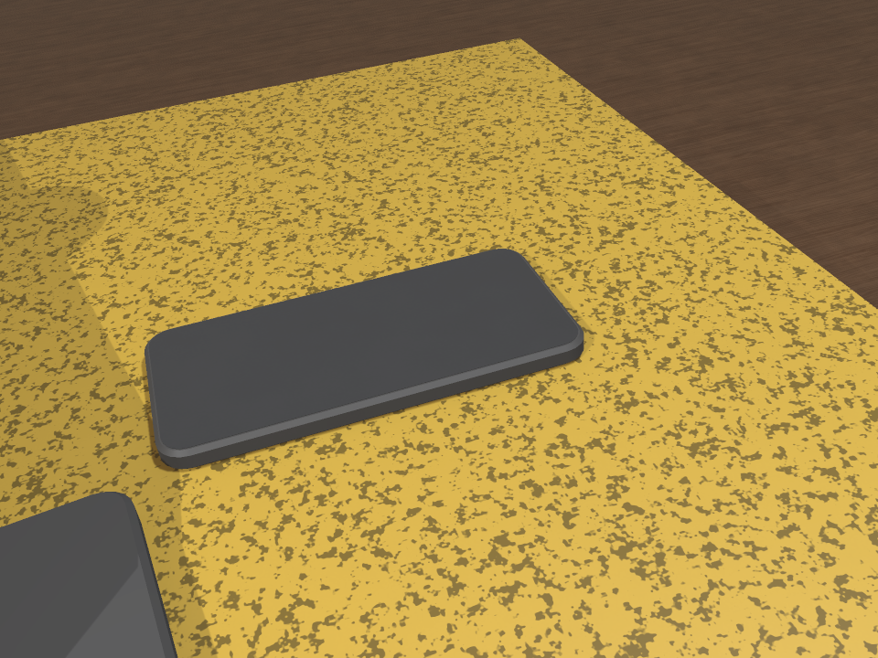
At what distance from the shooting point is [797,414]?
284 mm

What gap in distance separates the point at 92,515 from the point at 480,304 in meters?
0.148

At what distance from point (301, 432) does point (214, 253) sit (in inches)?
5.14

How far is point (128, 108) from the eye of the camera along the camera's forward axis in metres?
2.274

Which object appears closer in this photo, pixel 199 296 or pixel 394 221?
pixel 199 296

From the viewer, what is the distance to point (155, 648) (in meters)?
0.219

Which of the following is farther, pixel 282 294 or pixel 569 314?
pixel 282 294

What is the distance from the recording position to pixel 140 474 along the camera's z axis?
28.5cm

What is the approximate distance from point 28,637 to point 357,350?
0.439 ft

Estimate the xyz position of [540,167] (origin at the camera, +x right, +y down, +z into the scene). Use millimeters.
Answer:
(48, -76, 431)

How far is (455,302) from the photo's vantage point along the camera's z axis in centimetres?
33.2

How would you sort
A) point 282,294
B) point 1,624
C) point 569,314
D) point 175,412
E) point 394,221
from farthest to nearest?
point 394,221
point 282,294
point 569,314
point 175,412
point 1,624

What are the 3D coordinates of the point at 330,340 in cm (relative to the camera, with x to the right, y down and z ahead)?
(-3.8, 0.4, 32.0)

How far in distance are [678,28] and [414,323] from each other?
7.679 ft

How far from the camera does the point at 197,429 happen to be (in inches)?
11.32

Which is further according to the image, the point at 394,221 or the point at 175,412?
the point at 394,221

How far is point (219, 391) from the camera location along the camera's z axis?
302 millimetres

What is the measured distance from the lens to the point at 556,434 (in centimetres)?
28.5

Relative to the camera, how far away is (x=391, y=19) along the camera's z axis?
267.3 centimetres

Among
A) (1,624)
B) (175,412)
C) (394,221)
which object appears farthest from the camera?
(394,221)

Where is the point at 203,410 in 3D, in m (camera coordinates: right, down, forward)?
(-0.076, 0.026, 0.294)

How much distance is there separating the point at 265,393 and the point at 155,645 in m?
0.097

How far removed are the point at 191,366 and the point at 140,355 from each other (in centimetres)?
3.3
